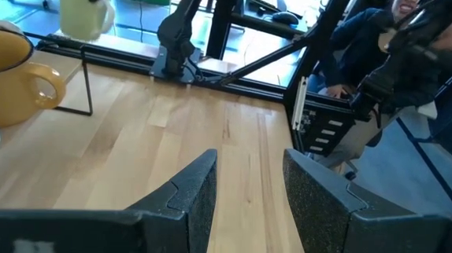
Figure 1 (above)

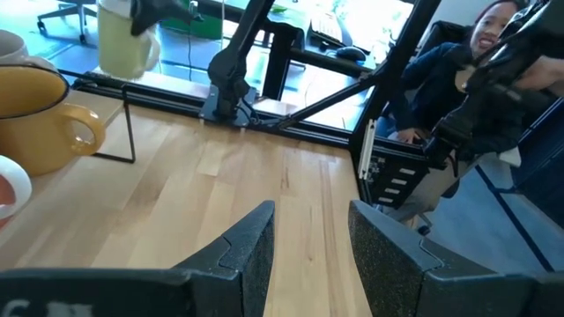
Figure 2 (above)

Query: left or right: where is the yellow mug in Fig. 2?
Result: Left
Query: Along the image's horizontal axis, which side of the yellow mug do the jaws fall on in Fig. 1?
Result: Right
